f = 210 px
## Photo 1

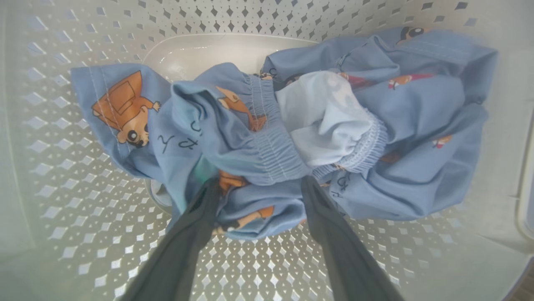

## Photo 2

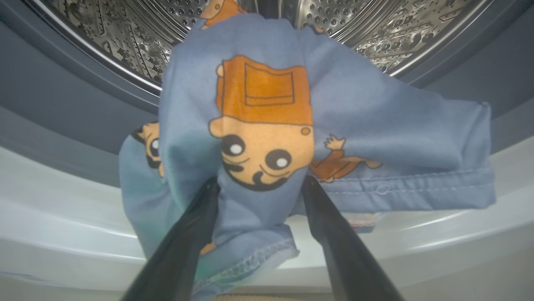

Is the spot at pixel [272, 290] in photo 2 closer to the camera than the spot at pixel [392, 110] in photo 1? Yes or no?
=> No.
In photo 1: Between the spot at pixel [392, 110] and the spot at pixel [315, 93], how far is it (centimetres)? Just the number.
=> 4
